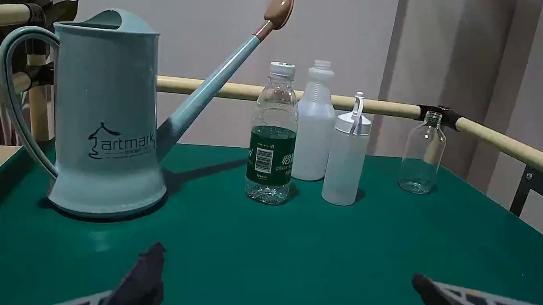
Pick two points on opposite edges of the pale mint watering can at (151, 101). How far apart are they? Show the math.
True size ≈ 20.3 cm
Opposite edges: (144, 22), (160, 199)
Size in pixels = √((160 − 144)² + (199 − 22)²) = 178 px
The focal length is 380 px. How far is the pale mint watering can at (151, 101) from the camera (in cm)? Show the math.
Depth = focal length × true size ÷ size in pixels = 380 × 20.3 ÷ 178 = 43.3 cm
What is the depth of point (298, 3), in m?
1.415
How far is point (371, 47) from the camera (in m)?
1.559
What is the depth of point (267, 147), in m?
0.487
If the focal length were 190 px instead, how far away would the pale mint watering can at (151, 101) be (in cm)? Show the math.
Depth = focal length × true size ÷ size in pixels = 190 × 20.3 ÷ 178 = 21.7 cm
